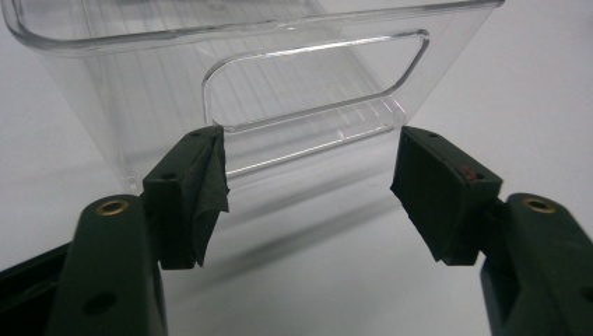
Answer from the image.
Tell me if the surface at (294, 312) is beyond 0.05 meters from the camera. (Y/N)
=> Y
Which would the camera see as farther away: the surface at (385, 217) or the surface at (195, 287)? Answer in a sentence.
=> The surface at (385, 217) lies farther out.
What depth would a depth sensor at the camera report for the surface at (536, 100) (meters)? Answer in a sentence.
=> It's 0.220 meters away.
Please estimate how far the surface at (266, 228) lies from the surface at (294, 312). In meters, please. Tell me briefly.
=> Around 0.035 meters, point to point.
Report the depth value at the surface at (266, 228). In meters, please. Tell me briefly.
=> 0.131 meters from the camera.
Depth reading at the surface at (259, 143) (meters)? Tell me briefly.
=> Roughly 0.152 meters from the viewpoint.
Report the depth value at the surface at (502, 45). In meters, please. Tell me briefly.
=> Looks like 0.253 meters.
